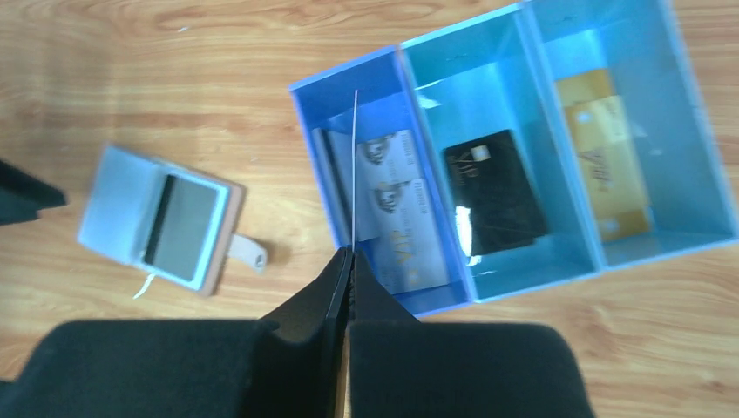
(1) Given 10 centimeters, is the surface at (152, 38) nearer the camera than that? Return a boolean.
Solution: False
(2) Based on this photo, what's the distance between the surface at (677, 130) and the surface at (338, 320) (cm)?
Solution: 25.3 centimeters.
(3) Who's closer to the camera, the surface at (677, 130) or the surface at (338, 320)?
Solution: The surface at (338, 320).
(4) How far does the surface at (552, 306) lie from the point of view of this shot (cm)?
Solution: 28.6 centimeters.
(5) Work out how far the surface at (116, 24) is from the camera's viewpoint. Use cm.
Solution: 35.8 centimeters.
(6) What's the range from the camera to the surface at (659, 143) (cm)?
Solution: 24.2 centimeters.
